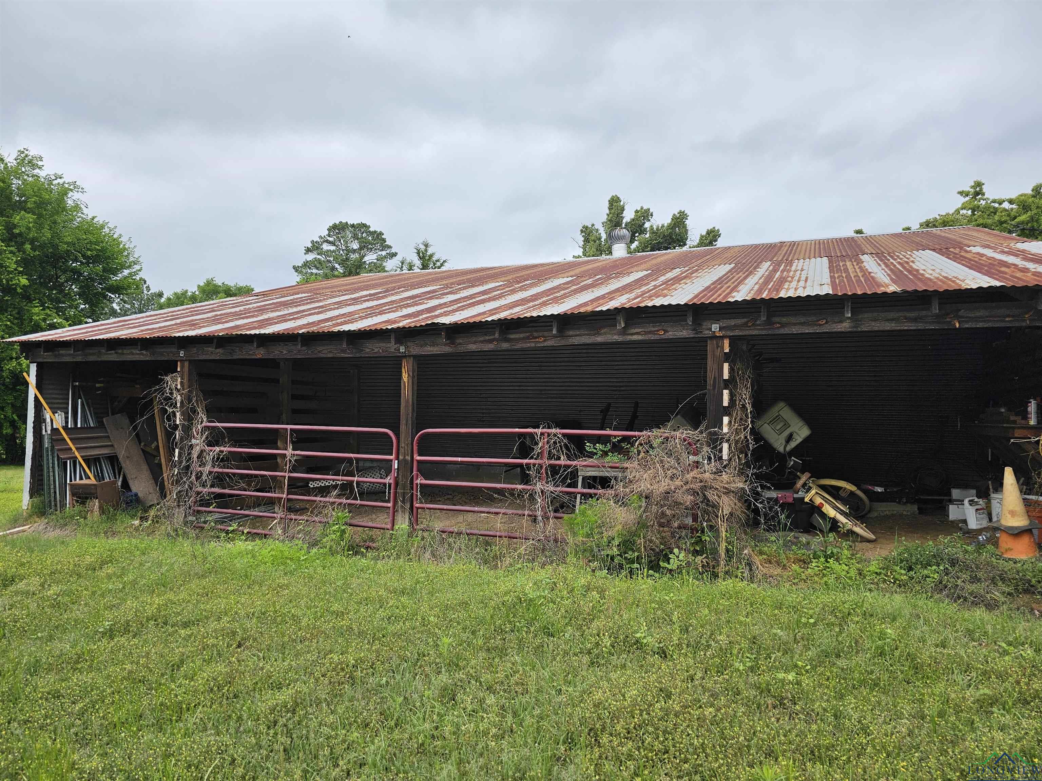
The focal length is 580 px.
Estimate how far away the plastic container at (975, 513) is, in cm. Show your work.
Endpoints: (973, 497), (979, 529)
Real size ≈ 37.0 cm
Size in pixels = √((979 - 973)² + (529 - 497)²) = 33 px
Distance = focal length · real size / size in pixels = 580 · 37.0 / 33 = 650.3 cm
